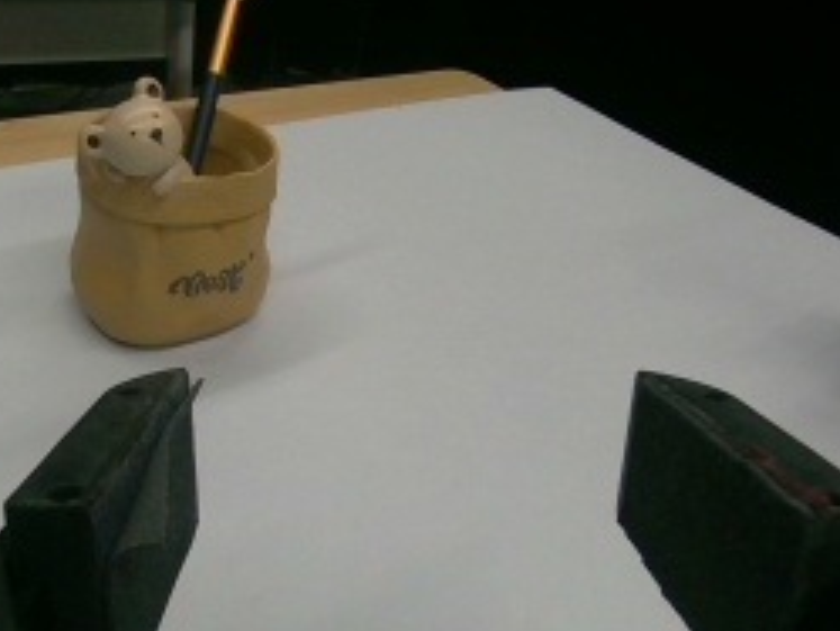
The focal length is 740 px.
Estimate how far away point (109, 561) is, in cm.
7.1
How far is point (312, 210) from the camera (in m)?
0.43
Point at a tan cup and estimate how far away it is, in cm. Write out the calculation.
Pixel: (170, 251)
Edge pixels: (77, 222), (266, 235)
Size in the image = √((266 − 77)² + (235 − 222)²) = 189 px
Actual size ≈ 7.5 cm
Depth = focal length × actual size ÷ size in the image = 740 × 7.5 ÷ 189 = 29.4 cm
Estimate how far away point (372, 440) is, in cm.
29.6
